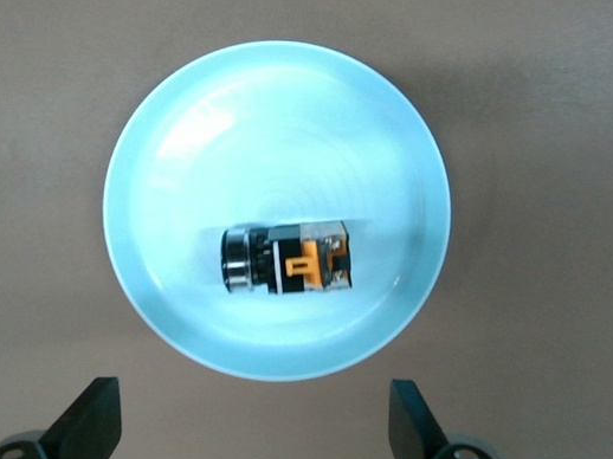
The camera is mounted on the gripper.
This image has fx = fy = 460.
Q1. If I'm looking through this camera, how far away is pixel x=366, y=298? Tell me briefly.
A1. Estimated at 10.6 inches.

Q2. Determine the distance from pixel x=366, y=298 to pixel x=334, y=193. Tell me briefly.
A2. approx 2.6 inches

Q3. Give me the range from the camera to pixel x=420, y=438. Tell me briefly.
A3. 4.6 inches.

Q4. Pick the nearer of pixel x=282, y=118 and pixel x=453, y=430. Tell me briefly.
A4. Looks like pixel x=282, y=118.

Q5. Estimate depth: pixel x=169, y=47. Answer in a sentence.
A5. Its depth is about 9.4 inches.

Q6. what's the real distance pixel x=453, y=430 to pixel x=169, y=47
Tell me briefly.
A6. ~11.3 inches

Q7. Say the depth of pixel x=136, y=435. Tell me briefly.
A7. Roughly 11.6 inches.

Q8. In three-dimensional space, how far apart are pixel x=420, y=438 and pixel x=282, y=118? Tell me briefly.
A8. Around 6.8 inches, point to point.

